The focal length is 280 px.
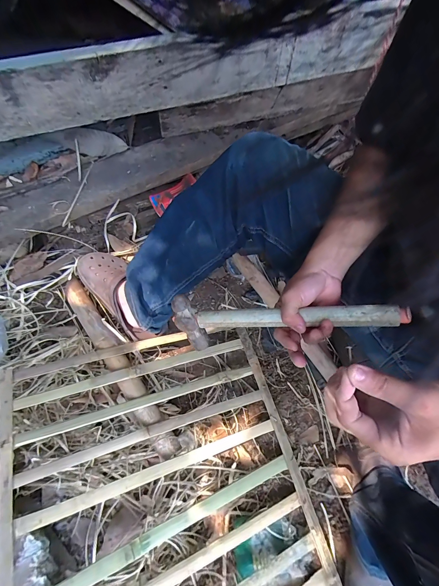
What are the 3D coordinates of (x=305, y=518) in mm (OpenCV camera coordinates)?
(161, 424, 531)

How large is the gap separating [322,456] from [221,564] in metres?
0.265

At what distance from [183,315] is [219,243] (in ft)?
0.515

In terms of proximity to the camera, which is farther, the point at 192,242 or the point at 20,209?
the point at 20,209

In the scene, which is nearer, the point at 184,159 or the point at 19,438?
the point at 19,438

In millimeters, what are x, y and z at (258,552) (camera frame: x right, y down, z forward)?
(69, 462, 504)

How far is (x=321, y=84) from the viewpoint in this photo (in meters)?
0.783

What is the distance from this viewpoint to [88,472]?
51.8 centimetres

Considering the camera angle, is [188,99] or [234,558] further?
[188,99]

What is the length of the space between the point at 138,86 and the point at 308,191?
395 millimetres

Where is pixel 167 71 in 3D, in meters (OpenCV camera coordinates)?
(-0.098, -0.423, 0.538)

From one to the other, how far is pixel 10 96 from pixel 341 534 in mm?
968

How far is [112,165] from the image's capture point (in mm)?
703

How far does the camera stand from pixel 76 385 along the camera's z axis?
0.548 m

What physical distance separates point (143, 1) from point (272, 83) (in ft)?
0.961

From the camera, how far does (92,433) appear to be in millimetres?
550

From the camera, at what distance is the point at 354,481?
54.4 cm

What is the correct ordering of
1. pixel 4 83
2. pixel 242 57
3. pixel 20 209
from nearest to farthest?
1. pixel 4 83
2. pixel 242 57
3. pixel 20 209

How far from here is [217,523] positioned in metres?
0.522

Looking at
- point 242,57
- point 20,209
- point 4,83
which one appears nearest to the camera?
point 4,83

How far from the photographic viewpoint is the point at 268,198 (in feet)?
1.466

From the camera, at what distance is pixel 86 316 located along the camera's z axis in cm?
62.5

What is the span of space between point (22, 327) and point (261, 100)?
0.813 meters
